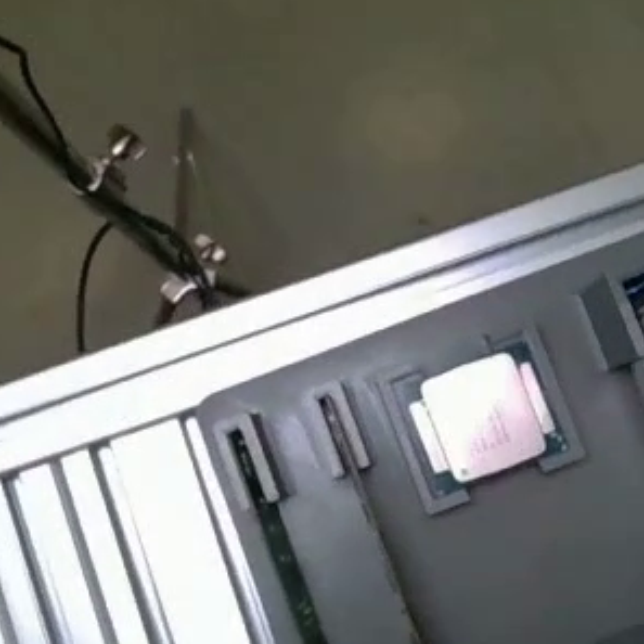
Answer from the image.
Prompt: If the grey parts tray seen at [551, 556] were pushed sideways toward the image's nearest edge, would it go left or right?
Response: right

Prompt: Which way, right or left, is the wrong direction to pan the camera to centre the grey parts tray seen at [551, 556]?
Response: left

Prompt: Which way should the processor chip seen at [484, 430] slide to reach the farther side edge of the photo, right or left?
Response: left

